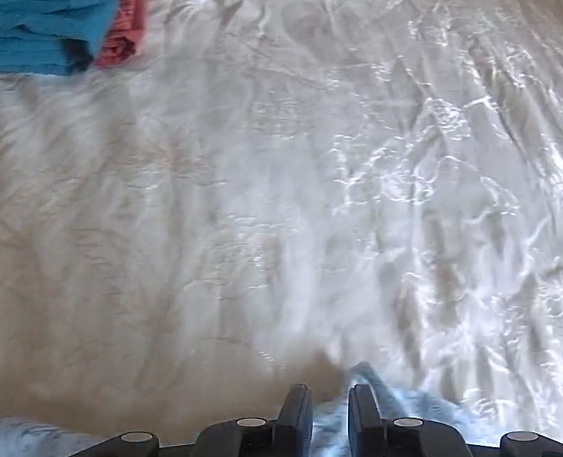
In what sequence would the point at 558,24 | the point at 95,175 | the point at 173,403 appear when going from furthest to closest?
the point at 558,24, the point at 95,175, the point at 173,403

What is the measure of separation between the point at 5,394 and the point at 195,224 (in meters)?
0.150

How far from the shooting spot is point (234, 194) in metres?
0.340

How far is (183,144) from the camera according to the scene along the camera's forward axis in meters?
0.351

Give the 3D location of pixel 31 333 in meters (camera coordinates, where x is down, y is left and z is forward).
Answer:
(0.052, 0.133, 0.252)

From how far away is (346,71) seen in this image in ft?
1.539

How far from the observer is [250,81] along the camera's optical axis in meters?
0.414

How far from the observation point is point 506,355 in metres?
0.348

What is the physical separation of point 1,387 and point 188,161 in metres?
0.185

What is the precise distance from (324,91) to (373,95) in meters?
0.052

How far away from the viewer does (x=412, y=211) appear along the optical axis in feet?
1.287

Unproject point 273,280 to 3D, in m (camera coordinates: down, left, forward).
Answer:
(0.031, 0.005, 0.316)

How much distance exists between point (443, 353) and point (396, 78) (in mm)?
280

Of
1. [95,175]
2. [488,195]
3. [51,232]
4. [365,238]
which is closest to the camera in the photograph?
[51,232]

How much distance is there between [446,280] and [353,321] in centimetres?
8.8

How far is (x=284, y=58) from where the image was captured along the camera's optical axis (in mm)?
449

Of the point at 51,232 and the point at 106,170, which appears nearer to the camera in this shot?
the point at 51,232

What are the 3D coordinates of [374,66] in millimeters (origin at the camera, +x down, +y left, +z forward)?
(-159, -88, 490)

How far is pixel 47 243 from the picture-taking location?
11.11 inches

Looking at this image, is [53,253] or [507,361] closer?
[53,253]

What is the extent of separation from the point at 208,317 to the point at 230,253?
45 millimetres

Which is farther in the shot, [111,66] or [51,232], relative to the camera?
[111,66]

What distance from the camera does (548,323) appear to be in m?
0.379
